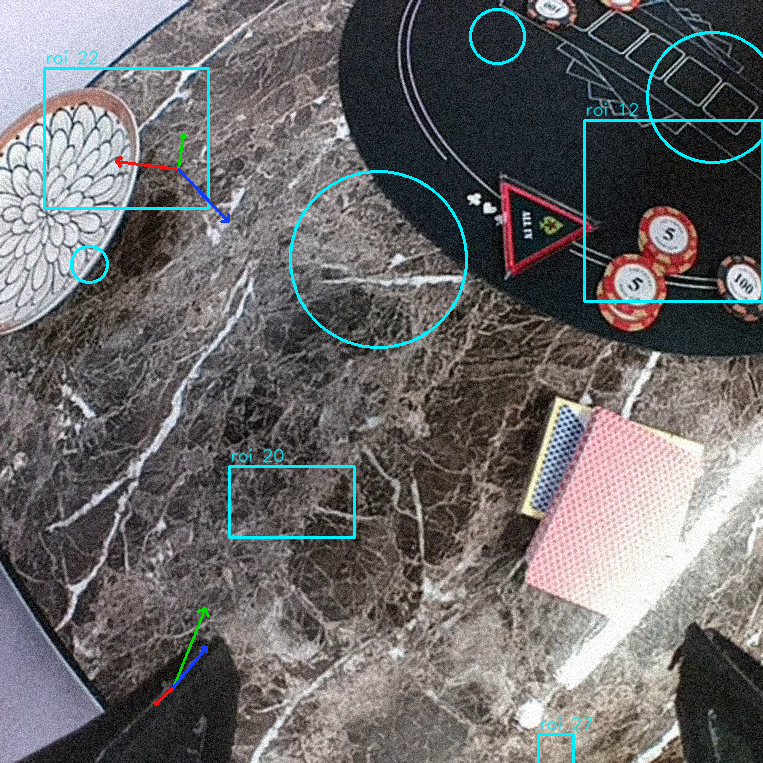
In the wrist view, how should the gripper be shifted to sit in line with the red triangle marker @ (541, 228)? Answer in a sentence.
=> Slide 55 mm to the right and 44 mm up.
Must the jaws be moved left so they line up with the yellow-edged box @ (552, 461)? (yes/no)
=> no
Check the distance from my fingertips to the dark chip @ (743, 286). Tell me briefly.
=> Around 303 mm, I'd say.
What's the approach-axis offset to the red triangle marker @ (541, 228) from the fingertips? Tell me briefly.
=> Approximately 268 mm.
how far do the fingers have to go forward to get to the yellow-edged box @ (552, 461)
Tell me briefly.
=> Roughly 179 mm.
